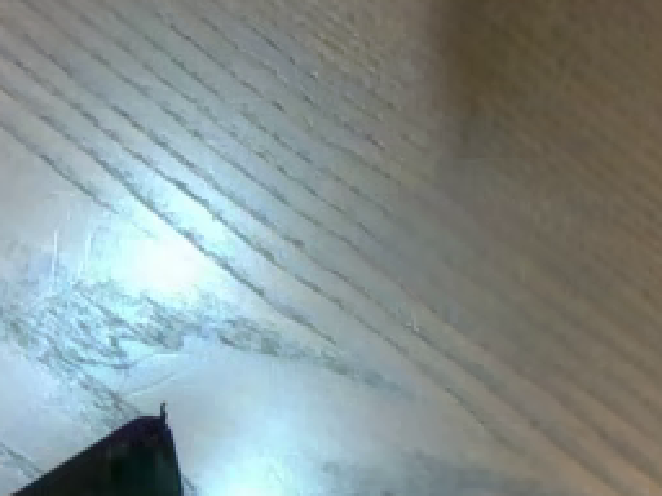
**Question:** Find the distance between the spot at (x=634, y=171) and the camera. Use metres.
**Answer:** About 0.223 m.

**Question:** So how far away from us is the spot at (x=96, y=254) in this picture, in metres?
**Answer:** Somewhere near 0.240 m.

**Question:** Tell me how far it is between the spot at (x=409, y=344) and the spot at (x=596, y=419). Use metres.
**Answer:** About 0.060 m, straight-line.

**Question:** What is the distance between the camera and the spot at (x=596, y=419), in metres?
**Answer:** Approximately 0.244 m.

